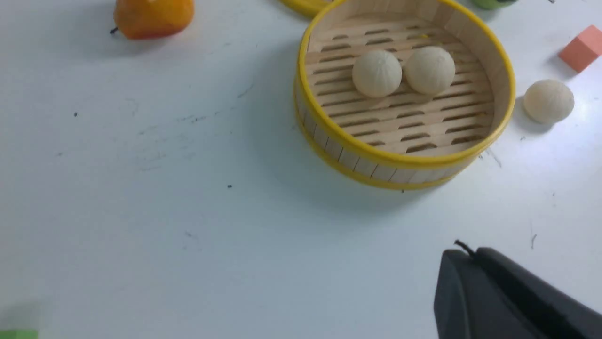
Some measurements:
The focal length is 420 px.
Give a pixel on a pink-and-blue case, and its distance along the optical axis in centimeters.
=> No pink-and-blue case in view.
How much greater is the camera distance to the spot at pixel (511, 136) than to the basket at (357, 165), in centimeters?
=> 7.4 centimeters.
